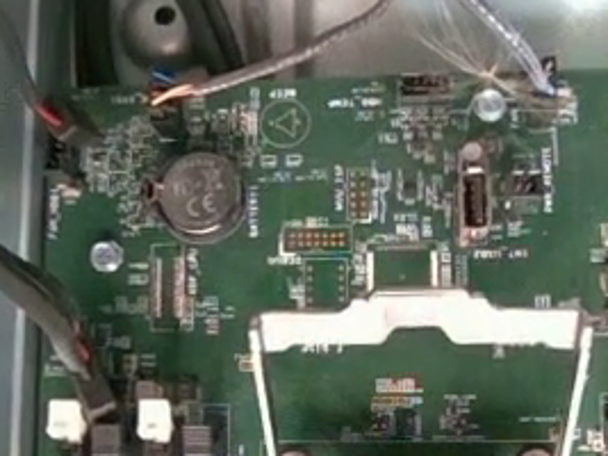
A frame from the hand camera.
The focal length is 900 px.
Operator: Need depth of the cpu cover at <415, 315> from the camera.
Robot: It's 6.4 in away.
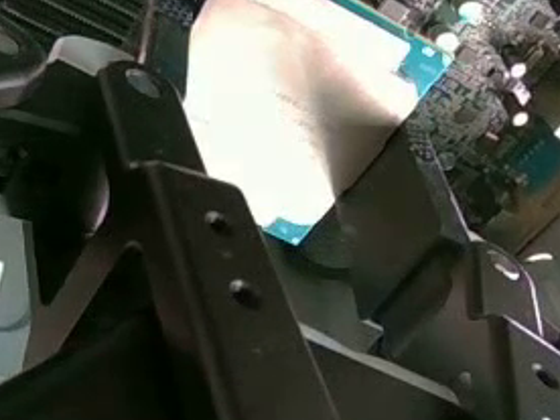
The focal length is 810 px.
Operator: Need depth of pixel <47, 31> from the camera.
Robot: It's 11.0 in away.
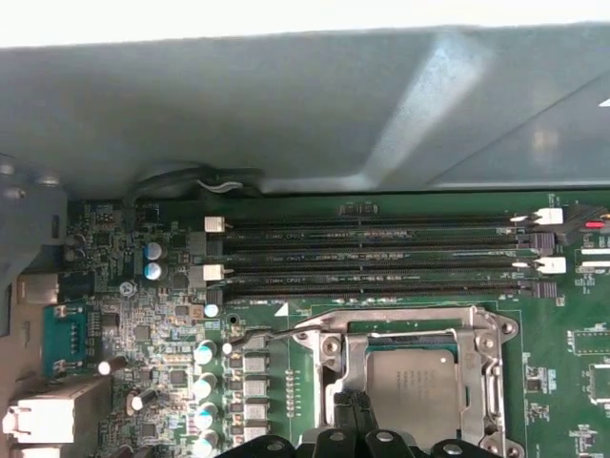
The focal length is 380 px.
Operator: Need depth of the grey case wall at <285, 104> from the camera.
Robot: It's 3.1 in away.
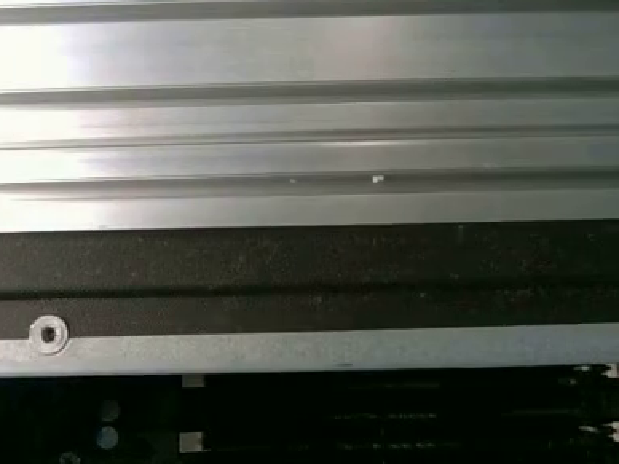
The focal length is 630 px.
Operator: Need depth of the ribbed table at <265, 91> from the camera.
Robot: It's 10.5 in away.
